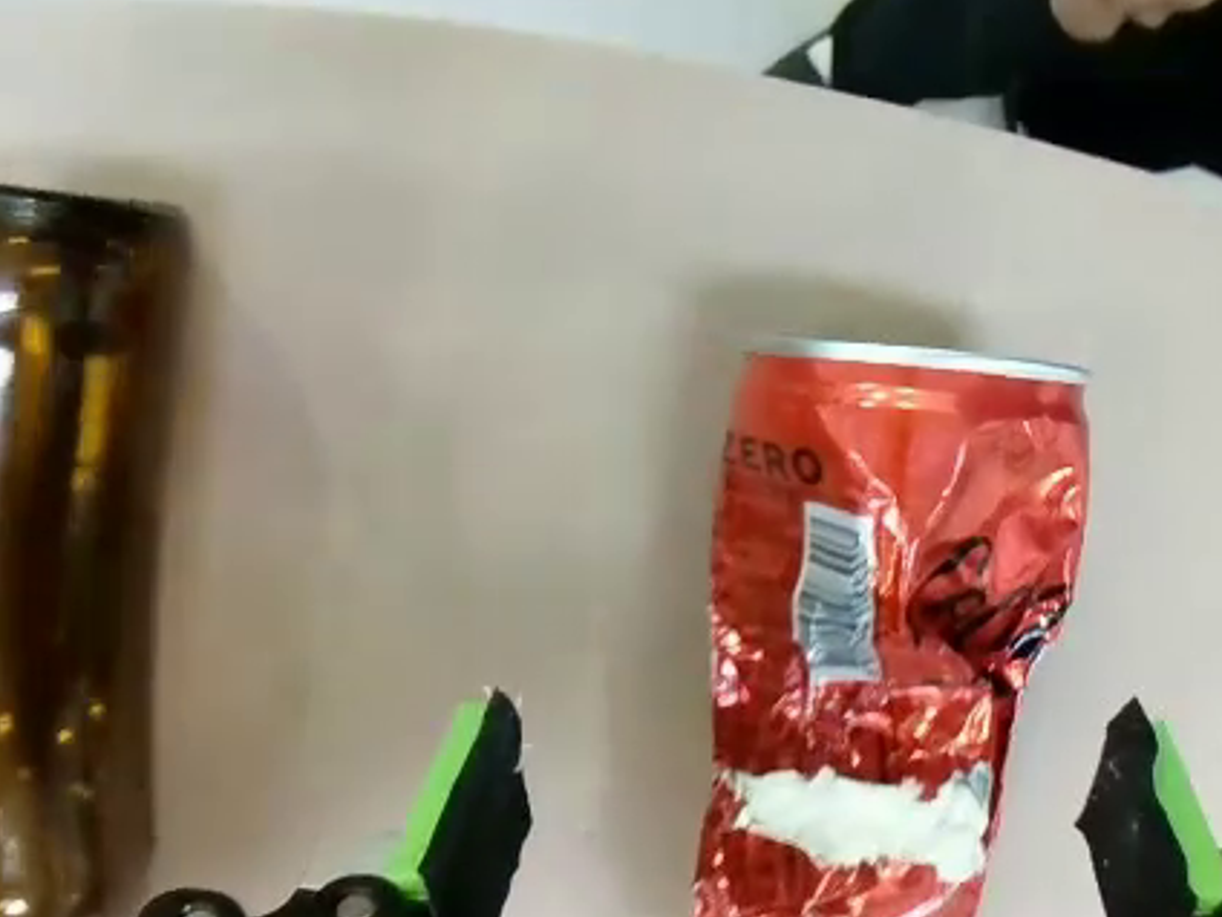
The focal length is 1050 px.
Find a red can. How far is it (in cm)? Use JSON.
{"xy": [886, 699], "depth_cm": 14.1}
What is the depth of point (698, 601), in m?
0.183
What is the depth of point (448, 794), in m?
0.117
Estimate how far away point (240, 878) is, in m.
0.178
